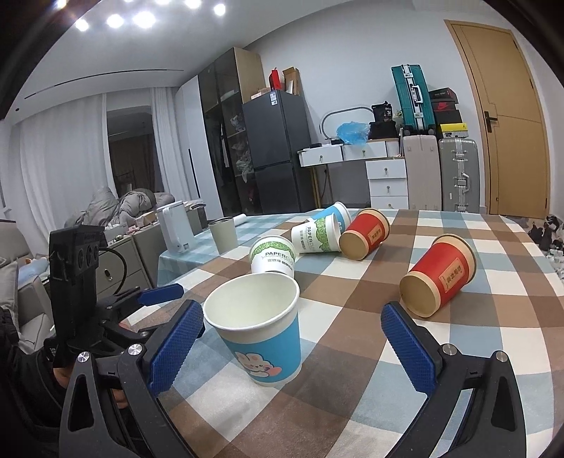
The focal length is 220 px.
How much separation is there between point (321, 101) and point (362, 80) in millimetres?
547

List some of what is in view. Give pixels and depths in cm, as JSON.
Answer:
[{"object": "white kettle", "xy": [174, 229], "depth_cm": 83.3}]

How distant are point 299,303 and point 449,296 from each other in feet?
0.61

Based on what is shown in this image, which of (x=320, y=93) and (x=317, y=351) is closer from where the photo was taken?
(x=317, y=351)

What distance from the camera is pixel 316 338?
0.21m

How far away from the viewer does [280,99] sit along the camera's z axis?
1.82 meters

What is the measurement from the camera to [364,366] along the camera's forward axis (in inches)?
6.38

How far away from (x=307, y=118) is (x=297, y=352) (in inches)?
102.80

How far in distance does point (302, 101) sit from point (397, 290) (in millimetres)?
2538

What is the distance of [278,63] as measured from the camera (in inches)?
82.30

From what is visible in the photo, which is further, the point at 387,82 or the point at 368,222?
the point at 387,82

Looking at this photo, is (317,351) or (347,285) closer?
(317,351)

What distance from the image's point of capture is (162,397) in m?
0.14

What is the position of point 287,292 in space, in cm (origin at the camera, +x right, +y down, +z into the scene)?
(-0.3, 3.9, 16.8)

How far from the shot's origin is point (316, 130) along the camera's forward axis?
224.7 centimetres

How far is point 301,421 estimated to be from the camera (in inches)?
4.84

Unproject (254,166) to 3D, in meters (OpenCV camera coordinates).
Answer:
(-0.415, -0.858, 2.268)

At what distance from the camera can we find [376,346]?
0.592 ft
